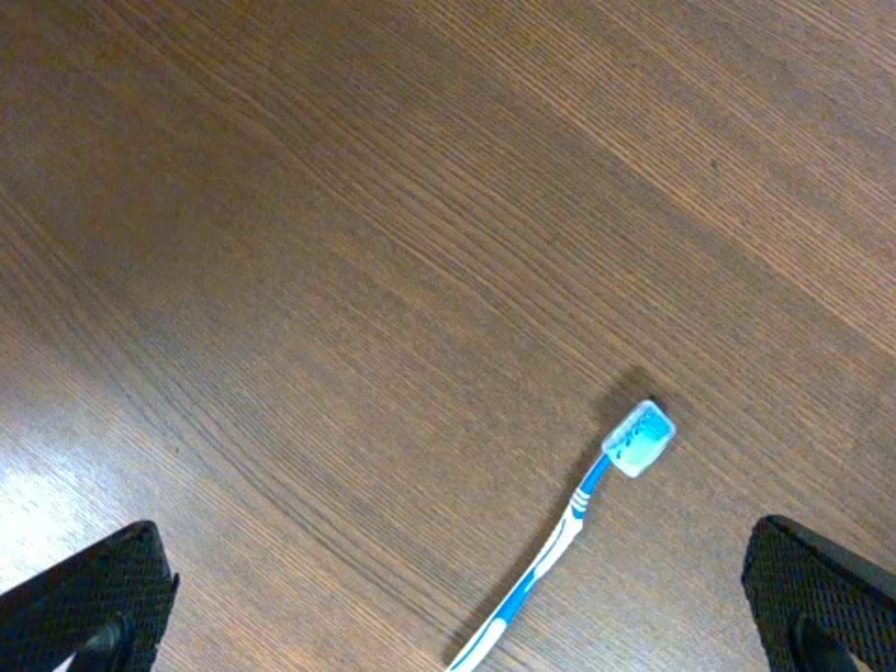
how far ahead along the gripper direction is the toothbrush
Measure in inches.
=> 7.5 inches.
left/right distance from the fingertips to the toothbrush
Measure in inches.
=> Right: 3.5 inches.
